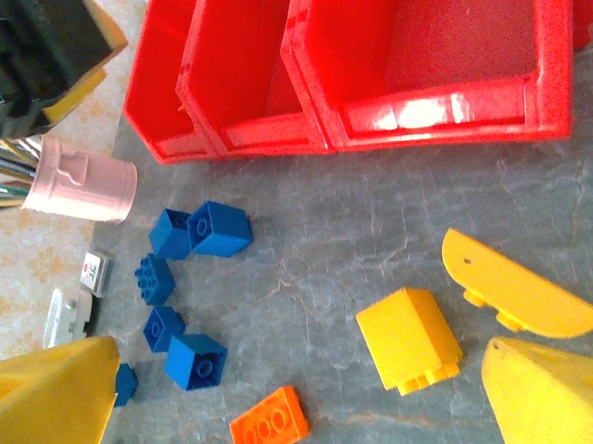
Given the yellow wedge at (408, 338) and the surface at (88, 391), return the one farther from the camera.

The yellow wedge at (408, 338)

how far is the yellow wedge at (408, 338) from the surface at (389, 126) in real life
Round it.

11 centimeters

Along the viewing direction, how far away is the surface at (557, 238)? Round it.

16 centimeters

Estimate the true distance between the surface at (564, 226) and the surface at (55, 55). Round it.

28 centimeters

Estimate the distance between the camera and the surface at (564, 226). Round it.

16 centimeters

